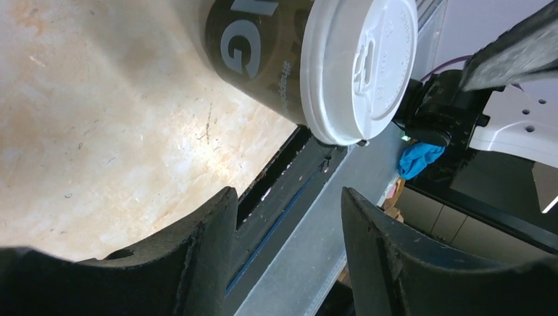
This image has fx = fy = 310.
(1) From where the camera stands, is the point at (x=360, y=49) or the point at (x=230, y=105) closer?
[A] the point at (x=360, y=49)
[B] the point at (x=230, y=105)
Solution: A
(2) Need depth of the point at (x=219, y=53) from the camera.
[A] 9 cm
[B] 18 cm
[C] 69 cm
[D] 35 cm
Solution: B
(3) Camera-to-point at (x=298, y=255) range?
[A] 30 cm
[B] 50 cm
Solution: B
(4) How far from the camera would you say the point at (x=290, y=146) is?
[A] 78 cm
[B] 35 cm
Solution: B
(5) At what distance from the camera does the point at (x=534, y=264) appear?
[A] 2 cm
[B] 4 cm
[C] 6 cm
Solution: B
(6) Quick sanity check: the point at (x=499, y=182) more than 770 cm out from the camera?
[A] Yes
[B] No
Solution: B
